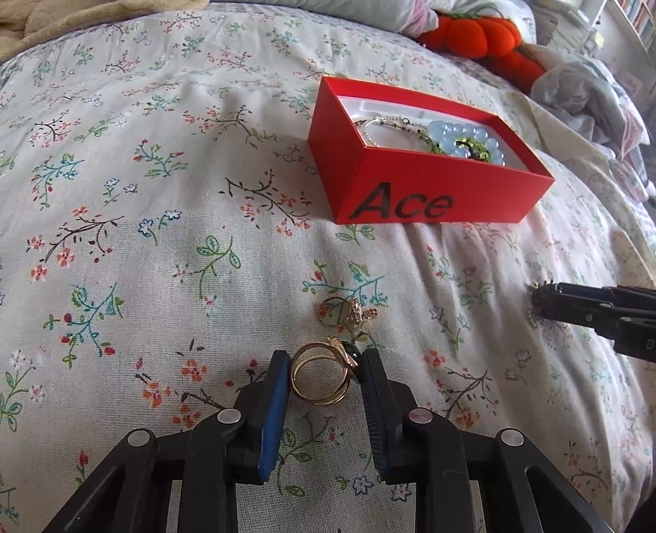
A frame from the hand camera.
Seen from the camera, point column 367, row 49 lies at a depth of 37 centimeters.
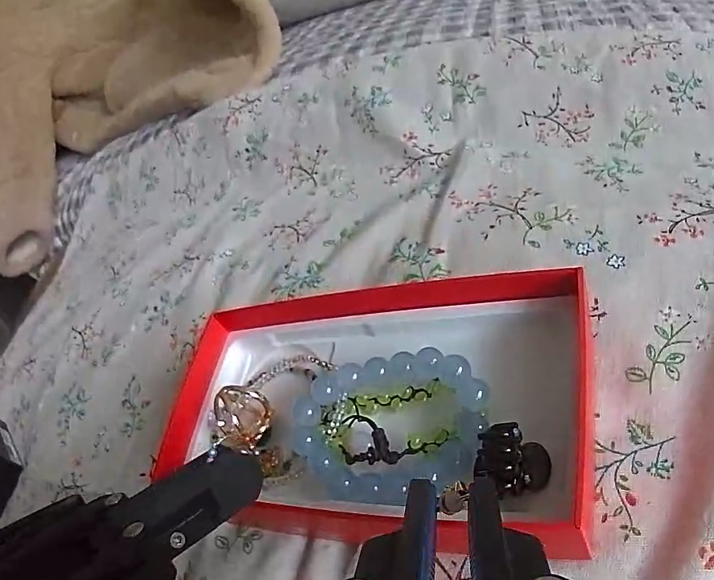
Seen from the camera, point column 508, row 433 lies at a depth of 14 centimeters.
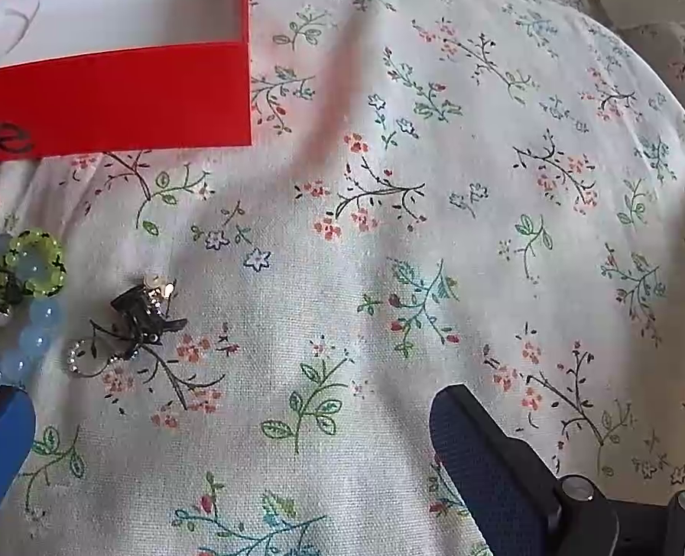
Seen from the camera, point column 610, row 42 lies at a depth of 29 centimeters.
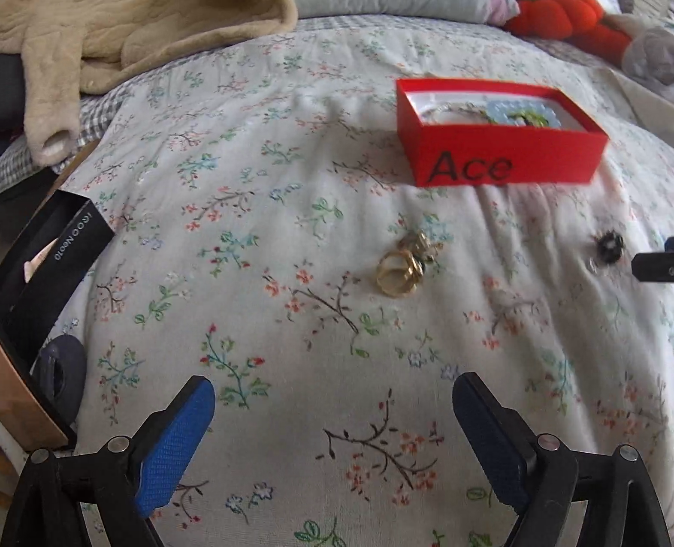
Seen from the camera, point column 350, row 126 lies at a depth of 28 centimeters.
